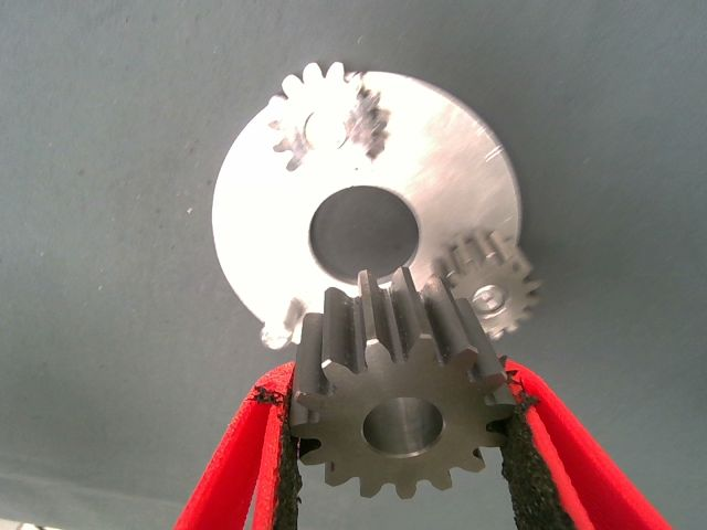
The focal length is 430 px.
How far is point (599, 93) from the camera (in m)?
0.168
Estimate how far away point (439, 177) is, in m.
0.176
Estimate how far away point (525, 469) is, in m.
0.073
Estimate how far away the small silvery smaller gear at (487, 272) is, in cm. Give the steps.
True size ≈ 4.3 cm
Endpoints: (458, 239), (527, 318)
Size in the image = √((527 - 458)² + (318 - 239)²) = 105 px
Depth = focal length × true size / size in the image = 430 × 4.3 / 105 = 17.6 cm
